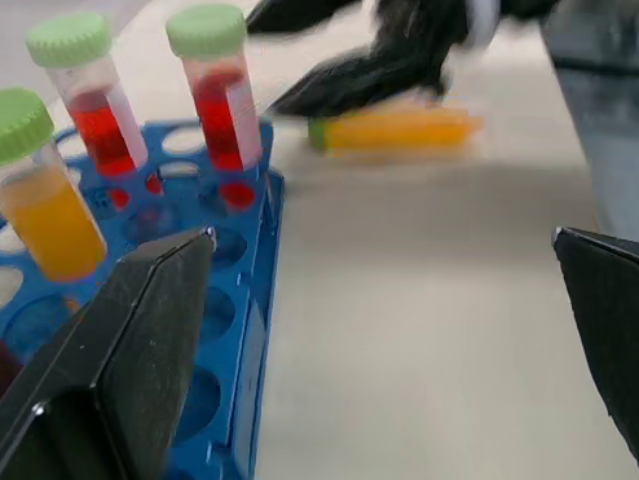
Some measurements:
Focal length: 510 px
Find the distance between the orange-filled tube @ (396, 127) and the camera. Depth: 0.323 metres.
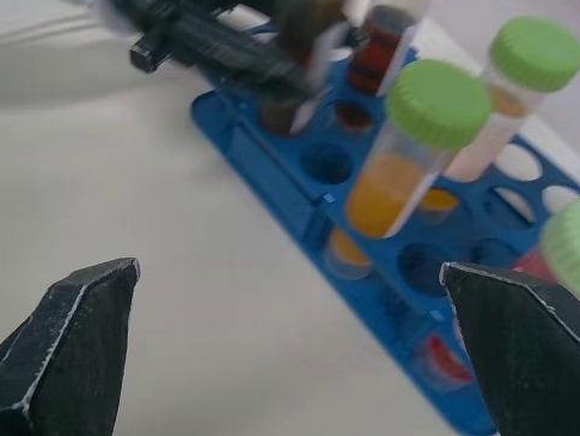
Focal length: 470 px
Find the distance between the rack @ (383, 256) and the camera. Depth: 0.217 metres.
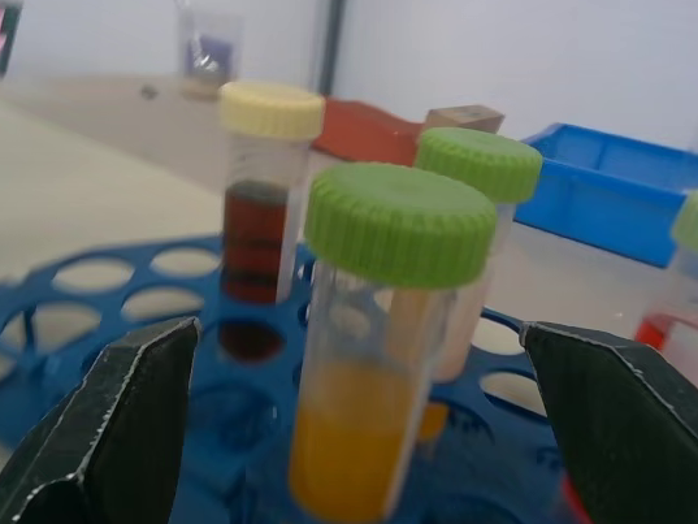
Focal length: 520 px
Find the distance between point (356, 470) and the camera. Depth: 0.113 metres.
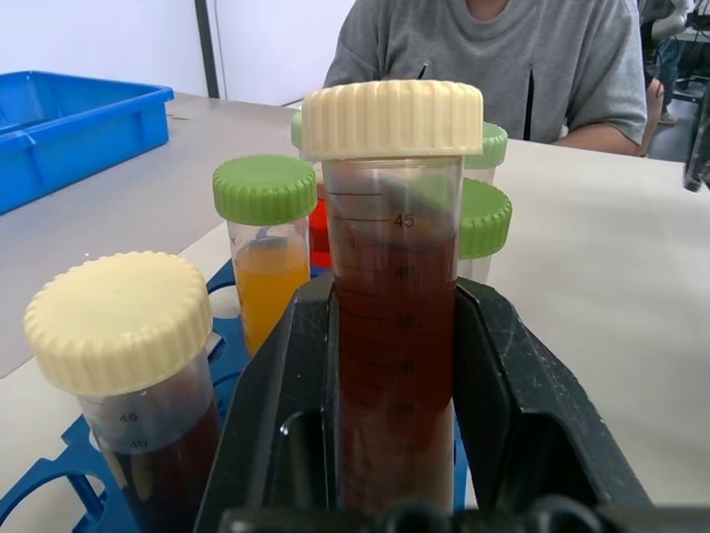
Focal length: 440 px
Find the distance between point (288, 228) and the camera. Depth: 0.145 metres.
